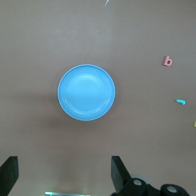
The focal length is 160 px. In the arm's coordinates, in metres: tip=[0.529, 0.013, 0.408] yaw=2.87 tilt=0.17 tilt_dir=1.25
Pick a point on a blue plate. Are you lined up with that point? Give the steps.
Blue plate: at (86, 92)
Going straight down, the gripper lands at: (73, 87)
Error right in the picture ≈ 0.047 m
Error up in the picture ≈ -0.019 m
Picture right, in the arm's axes = (cos(yaw), sin(yaw)) = (cos(2.87), sin(2.87)) = (-0.963, 0.268)
Picture up, in the arm's axes = (-sin(yaw), cos(yaw)) = (-0.268, -0.963)
Move = error right × picture right + error up × picture up = 0.047 × (-0.963, 0.268) + (-0.019) × (-0.268, -0.963) = (-0.040, 0.031) m
Target = tip + move = (0.529, 0.013) + (-0.040, 0.031) = (0.489, 0.044) m
Distance to move = √((-0.040)² + 0.031²) = 0.051 m
Lined up (within 0.02 m)? 0.051 ≥ 0.02, so no
